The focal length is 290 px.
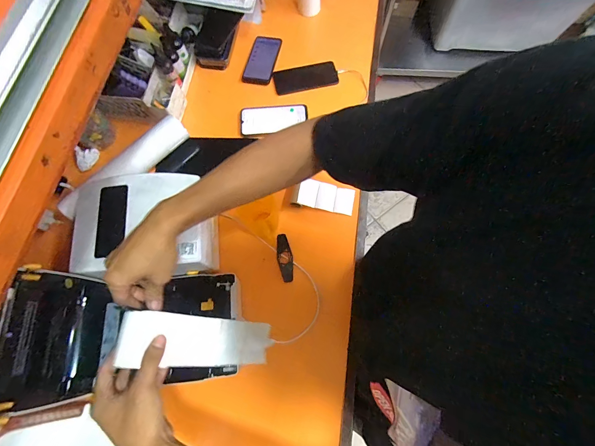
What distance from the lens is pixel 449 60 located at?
166.0 centimetres

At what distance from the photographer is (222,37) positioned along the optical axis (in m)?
0.82

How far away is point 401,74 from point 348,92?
111.5 cm

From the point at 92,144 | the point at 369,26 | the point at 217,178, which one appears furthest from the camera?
the point at 369,26

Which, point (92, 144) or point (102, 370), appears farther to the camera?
point (92, 144)

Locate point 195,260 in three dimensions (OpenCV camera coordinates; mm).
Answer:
(-176, 64, 501)

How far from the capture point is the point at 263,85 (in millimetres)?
762

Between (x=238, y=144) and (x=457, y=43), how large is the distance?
153.4 cm

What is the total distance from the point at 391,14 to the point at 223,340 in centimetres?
200.7

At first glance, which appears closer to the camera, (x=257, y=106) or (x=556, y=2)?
(x=257, y=106)

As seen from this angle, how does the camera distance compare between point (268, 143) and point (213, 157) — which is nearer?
point (268, 143)

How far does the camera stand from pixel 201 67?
0.79m

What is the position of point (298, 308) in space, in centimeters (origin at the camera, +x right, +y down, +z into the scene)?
(0.2, 18.0, 61.0)

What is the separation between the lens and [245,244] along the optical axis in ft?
2.08

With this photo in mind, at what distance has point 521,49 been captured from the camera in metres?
1.64

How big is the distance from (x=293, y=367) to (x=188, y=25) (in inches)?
34.06

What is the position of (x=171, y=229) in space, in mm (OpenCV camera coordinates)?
(-154, 8, 354)

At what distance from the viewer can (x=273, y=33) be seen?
0.96 m

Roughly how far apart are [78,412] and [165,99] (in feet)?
2.17

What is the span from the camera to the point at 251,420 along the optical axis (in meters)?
0.53

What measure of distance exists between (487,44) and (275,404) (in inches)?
78.62

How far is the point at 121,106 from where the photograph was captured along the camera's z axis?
27.05 inches

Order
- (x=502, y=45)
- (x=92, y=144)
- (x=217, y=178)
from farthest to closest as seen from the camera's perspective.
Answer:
(x=502, y=45) → (x=92, y=144) → (x=217, y=178)
